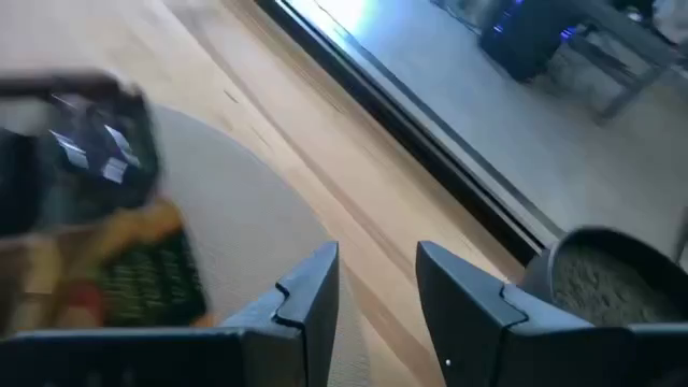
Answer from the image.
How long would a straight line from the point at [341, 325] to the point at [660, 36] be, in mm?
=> Close to 3149 millimeters.
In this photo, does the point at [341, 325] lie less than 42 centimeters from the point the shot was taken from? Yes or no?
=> Yes.
